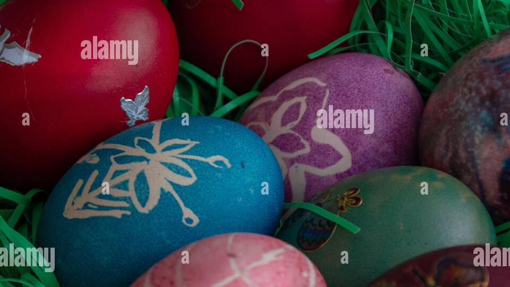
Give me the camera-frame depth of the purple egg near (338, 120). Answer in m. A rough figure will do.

0.27 meters

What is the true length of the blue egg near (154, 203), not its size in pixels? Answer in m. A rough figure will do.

0.05 meters

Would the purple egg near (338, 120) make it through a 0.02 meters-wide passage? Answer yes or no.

no

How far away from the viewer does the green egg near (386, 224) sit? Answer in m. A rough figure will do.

0.23 meters

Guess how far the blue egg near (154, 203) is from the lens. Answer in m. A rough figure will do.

0.23 meters

